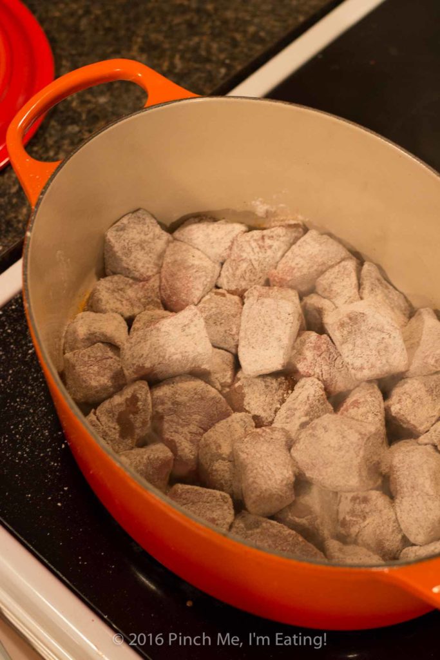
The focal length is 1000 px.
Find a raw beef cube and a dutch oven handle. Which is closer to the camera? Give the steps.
Raw beef cube: at (135, 246), depth ≈ 59.0 cm
Dutch oven handle: at (66, 88), depth ≈ 53.2 cm
Depths: 53.2 < 59.0
Answer: dutch oven handle
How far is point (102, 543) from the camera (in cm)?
52.1
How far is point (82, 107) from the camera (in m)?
0.686
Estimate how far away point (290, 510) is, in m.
0.513
